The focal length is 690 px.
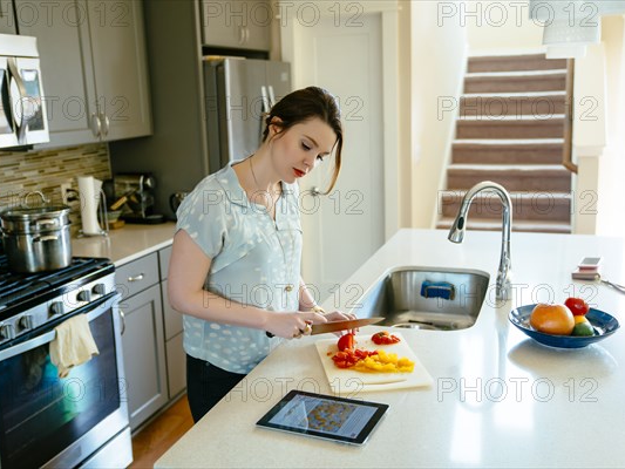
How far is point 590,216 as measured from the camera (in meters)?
4.70

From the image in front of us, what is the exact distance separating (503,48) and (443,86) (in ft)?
7.60

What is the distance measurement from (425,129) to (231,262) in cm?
321

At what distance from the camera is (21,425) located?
7.60 ft

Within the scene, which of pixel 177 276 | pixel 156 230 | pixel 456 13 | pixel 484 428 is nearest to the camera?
pixel 484 428

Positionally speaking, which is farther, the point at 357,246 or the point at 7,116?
the point at 357,246

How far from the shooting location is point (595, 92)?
4.73 metres

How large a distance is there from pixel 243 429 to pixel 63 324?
1.29m

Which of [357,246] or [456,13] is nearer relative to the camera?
[357,246]

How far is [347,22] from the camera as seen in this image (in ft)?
13.6

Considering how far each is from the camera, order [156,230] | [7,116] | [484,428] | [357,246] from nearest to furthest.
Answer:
[484,428] < [7,116] < [156,230] < [357,246]

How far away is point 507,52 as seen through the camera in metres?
7.13

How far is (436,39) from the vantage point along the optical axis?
4.93 metres

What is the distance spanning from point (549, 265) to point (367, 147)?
1921 millimetres

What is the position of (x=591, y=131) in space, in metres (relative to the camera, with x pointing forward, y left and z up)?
(4.53, -1.85, 0.68)

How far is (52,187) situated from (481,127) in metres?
3.79

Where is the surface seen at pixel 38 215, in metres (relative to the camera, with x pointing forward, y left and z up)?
(2.46, 0.98, 0.07)

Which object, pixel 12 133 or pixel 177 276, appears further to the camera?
pixel 12 133

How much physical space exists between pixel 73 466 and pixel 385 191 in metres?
2.42

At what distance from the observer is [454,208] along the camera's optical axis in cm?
553

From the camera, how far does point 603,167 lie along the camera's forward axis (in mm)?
5377

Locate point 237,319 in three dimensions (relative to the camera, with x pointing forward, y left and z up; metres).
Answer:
(1.59, 0.17, -0.20)

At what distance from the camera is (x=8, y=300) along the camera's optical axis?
220cm
